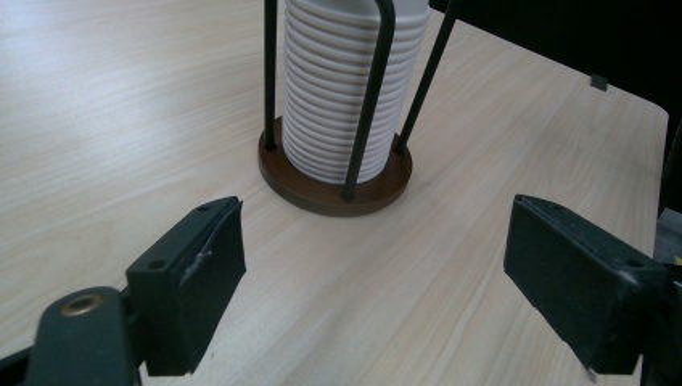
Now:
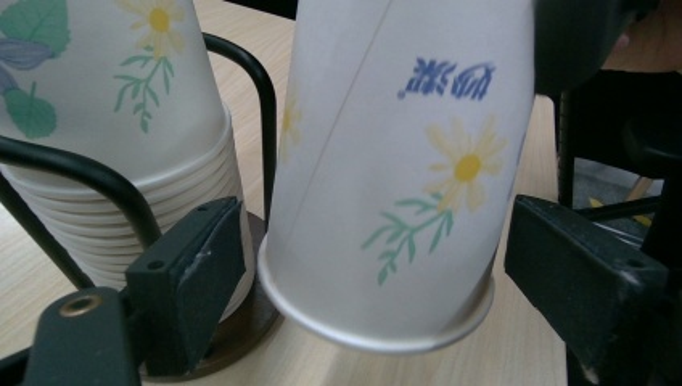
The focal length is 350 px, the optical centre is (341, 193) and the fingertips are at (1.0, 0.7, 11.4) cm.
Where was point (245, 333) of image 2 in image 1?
[386, 191]
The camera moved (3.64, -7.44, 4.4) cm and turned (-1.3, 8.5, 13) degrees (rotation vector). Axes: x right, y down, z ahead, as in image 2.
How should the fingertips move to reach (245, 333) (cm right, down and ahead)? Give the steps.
Same point in image 1: (386, 191)
Lens distortion: small
Without the rotation = (386, 191) rotated by (1.3, -8.5, -13) degrees = (332, 179)
Shift in y = 179 - 333 = -154 px
Pixels from centre = 179 - 193 = -14 px
Depth = (focal length * move down - pixels from centre * move ahead) / shift = (350 * (-7.44) - (-14) * 4.4) / (-154) = (-2604 - (-61.6)) / (-154) = -2542.4 / (-154) = 16.5 cm
Right of the camera = (x - centre x) * depth / focal length = (245 - 341) * 16.5 / 350 = -4.5 cm
Down from the camera = (y - centre y) * depth / focal length = (333 - 193) * 16.5 / 350 = 6.6 cm
From the fingertips = (right, down, depth) - fingertips = (-4.5, 6.6, 16.5) - (1.0, 0.7, 11.4) = (-5.5, 5.9, 5.1) cm
Between the fingers? no
